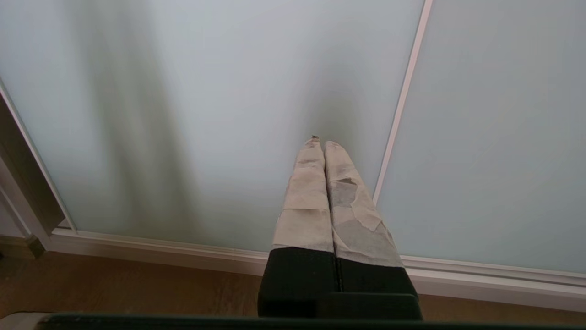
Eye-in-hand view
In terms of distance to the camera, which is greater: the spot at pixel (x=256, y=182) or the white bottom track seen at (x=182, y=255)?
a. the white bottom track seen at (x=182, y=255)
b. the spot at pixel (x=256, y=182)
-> a. the white bottom track seen at (x=182, y=255)
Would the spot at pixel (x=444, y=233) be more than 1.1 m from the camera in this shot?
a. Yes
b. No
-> b. No
